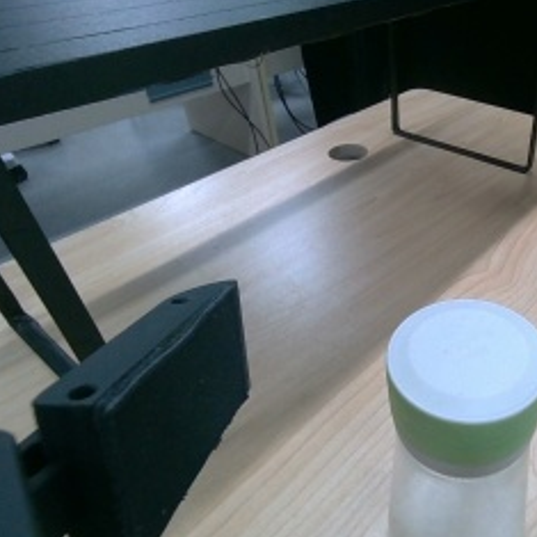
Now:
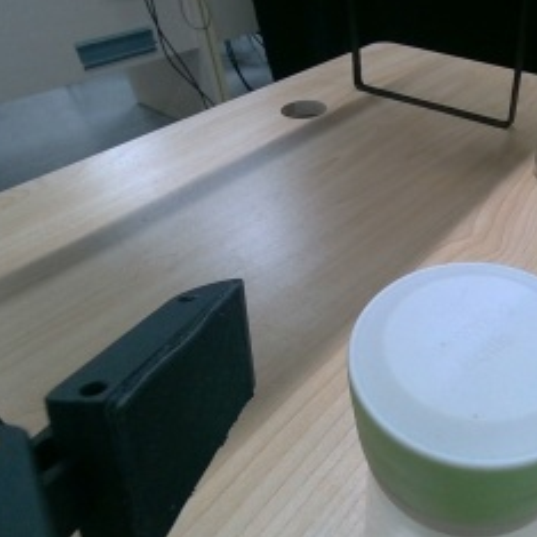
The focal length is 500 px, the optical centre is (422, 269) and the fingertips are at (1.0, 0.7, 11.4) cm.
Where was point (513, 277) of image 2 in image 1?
[495, 311]
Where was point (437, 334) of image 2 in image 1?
[442, 345]
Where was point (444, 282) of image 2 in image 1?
[452, 311]
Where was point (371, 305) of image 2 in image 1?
[403, 324]
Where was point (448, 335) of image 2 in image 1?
[448, 345]
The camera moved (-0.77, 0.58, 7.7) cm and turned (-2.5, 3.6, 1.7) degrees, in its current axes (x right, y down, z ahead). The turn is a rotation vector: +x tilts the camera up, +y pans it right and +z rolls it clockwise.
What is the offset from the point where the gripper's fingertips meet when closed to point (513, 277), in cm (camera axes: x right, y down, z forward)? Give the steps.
Same point in image 1: (495, 311)
Lens distortion: small
With the camera's turn undone = (495, 311) rotated by (2.5, -3.6, -1.7) degrees = (464, 287)
Disparity in x = 464 − 513 = -49 px
Pixels from centre = 464 − 422 = 42 px
Depth = (focal length × move right − pixels from centre × move ahead) / disparity = (500 × (-0.77) − 42 × 7.7) / (-49) = (-385 − 323.4) / (-49) = -708.4 / (-49) = 14.5 cm
Right of the camera = (x − centre x) × depth / focal length = (513 − 422) × 14.5 / 500 = 2.6 cm
Down from the camera = (y − centre y) × depth / focal length = (277 − 269) × 14.5 / 500 = 0.2 cm
Offset = (right, down, depth) − fingertips = (2.6, 0.2, 14.5) − (1.0, 0.7, 11.4) = (1.6, -0.5, 3.1) cm
Between the fingers? no
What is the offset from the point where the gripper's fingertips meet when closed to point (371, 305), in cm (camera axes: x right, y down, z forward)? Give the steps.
Same point in image 1: (403, 324)
Lens distortion: small
With the camera's turn undone = (403, 324) rotated by (2.5, -3.6, -1.7) degrees = (373, 303)
Disparity in x = 373 − 371 = 2 px, too small to triangulate
Estimated depth ≈ 14.3 cm
Right of the camera = (x − centre x) × depth / focal length = (371 − 422) × 14.3 / 500 = -1.5 cm
Down from the camera = (y − centre y) × depth / focal length = (305 − 269) × 14.3 / 500 = 1.0 cm
Offset = (right, down, depth) − fingertips = (-1.5, 1.0, 14.3) − (1.0, 0.7, 11.4) = (-2.5, 0.3, 2.9) cm
Between the fingers? no
